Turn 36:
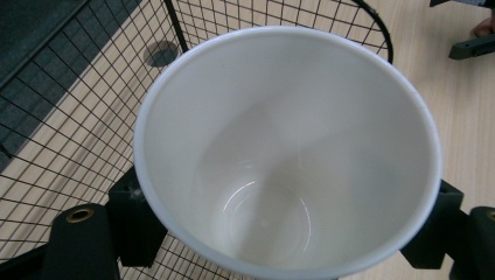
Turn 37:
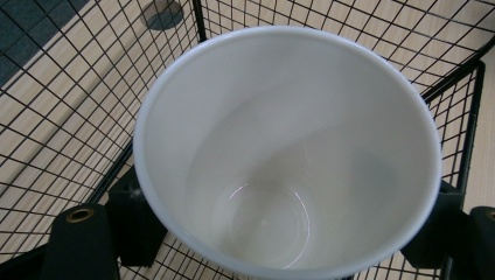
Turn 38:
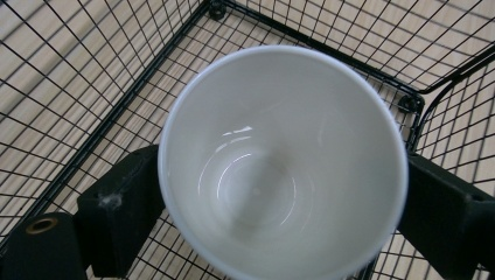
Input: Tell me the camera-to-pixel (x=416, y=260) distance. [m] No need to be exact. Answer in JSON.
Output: {"result_m": 0.17}
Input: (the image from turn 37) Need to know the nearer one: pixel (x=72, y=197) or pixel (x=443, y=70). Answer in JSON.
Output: {"result": "pixel (x=72, y=197)"}
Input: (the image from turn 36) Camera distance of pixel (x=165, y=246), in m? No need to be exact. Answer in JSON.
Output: {"result_m": 0.25}
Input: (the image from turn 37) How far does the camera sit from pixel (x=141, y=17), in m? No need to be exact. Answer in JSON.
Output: {"result_m": 0.29}
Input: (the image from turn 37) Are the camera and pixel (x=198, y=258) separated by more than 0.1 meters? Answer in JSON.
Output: {"result": true}
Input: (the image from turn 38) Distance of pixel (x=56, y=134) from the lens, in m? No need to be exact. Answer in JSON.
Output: {"result_m": 0.18}
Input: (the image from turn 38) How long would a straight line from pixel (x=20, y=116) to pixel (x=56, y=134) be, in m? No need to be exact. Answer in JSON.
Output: {"result_m": 0.03}
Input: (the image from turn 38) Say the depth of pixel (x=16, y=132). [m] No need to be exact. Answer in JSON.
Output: {"result_m": 0.18}
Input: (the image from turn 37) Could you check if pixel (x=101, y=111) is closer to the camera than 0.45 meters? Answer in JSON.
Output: {"result": true}
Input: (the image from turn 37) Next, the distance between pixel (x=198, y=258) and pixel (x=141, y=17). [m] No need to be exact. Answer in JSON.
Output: {"result_m": 0.26}
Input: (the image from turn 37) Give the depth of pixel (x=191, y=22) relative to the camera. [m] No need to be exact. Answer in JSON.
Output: {"result_m": 0.29}
